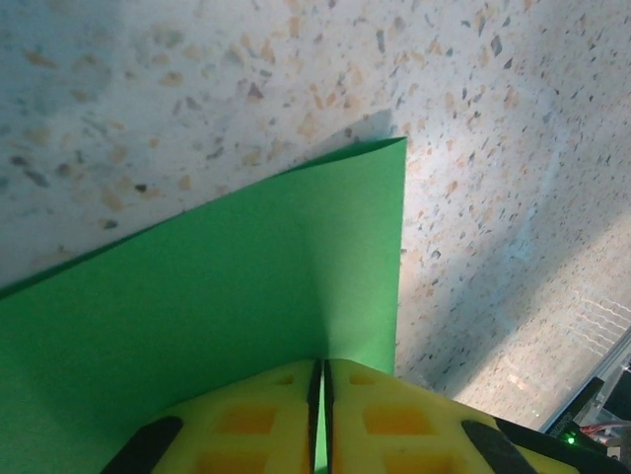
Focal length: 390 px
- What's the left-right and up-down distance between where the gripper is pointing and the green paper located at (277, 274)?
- 0.3 inches left, 1.4 inches up
